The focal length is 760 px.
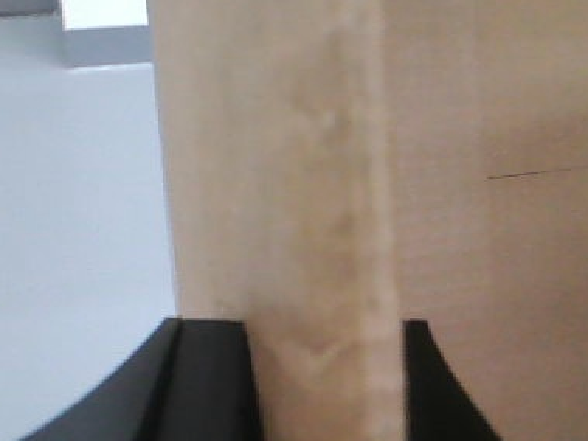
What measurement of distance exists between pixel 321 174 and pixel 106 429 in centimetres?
3.4

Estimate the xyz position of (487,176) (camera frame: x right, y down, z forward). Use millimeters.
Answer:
(88, -20, 353)

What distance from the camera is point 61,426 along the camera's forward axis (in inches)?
3.17

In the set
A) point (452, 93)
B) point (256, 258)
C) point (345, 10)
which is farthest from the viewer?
point (452, 93)

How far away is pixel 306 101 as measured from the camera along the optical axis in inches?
3.17

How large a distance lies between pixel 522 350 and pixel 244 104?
0.287m

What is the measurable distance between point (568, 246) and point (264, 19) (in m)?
0.302

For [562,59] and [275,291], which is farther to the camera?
[562,59]

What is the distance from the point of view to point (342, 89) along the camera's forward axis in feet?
0.247

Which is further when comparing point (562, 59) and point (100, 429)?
point (562, 59)

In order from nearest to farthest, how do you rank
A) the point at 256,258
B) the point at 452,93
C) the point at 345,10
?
the point at 345,10, the point at 256,258, the point at 452,93

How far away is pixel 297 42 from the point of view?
8.3 centimetres

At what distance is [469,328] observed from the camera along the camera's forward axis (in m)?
0.351

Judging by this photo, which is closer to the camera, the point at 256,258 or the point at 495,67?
the point at 256,258

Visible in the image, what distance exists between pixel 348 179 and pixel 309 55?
15 mm

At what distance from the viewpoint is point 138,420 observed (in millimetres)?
82

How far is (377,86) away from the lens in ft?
0.242

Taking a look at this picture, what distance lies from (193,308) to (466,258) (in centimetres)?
19.0

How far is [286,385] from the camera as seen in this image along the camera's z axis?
3.51 inches

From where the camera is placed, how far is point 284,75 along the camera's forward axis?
86mm

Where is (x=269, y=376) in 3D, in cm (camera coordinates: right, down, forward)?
(-0.3, 1.9, 9.5)

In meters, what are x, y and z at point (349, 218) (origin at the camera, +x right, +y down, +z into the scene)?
(0.005, 0.000, 0.075)

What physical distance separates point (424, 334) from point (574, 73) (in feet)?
0.951
